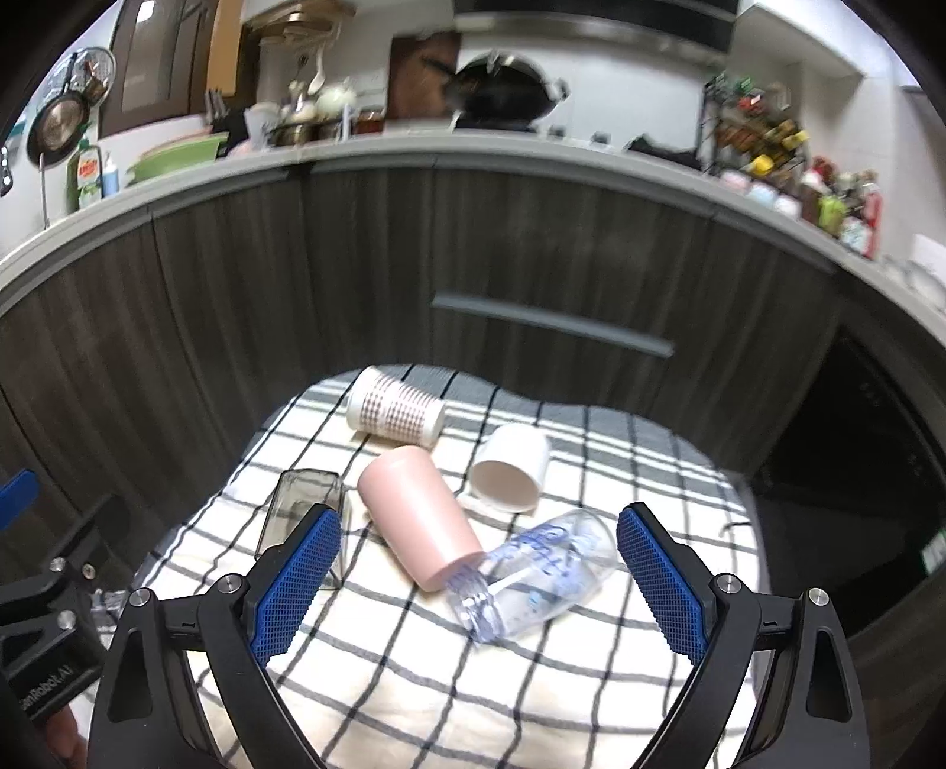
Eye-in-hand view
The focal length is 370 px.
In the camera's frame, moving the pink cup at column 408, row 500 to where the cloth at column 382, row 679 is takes 18 millimeters to the left, 130 millimeters down and 59 millimeters back.
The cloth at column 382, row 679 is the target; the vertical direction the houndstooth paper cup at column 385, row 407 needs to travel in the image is down.
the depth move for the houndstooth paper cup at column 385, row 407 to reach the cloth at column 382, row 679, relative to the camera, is closer
